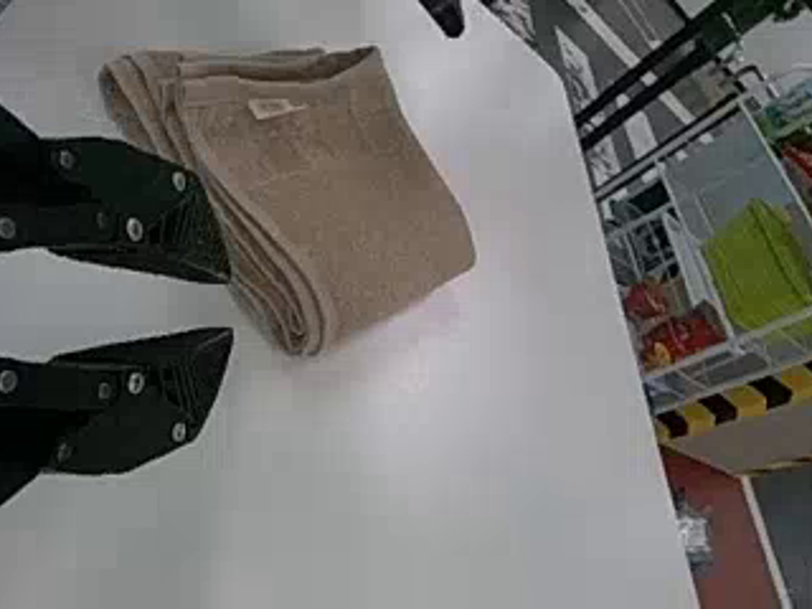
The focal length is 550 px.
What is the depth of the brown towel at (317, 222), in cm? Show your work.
Actual size: about 19.4 cm
Edges: (231, 57), (370, 322)
Size in pixels = sqrt((370 - 231)^2 + (322 - 57)^2) = 299 px
Depth = focal length * actual size / size in pixels = 550 * 19.4 / 299 = 35.7 cm
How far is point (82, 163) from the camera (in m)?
0.134
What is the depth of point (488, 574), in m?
0.332
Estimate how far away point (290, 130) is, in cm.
36.8
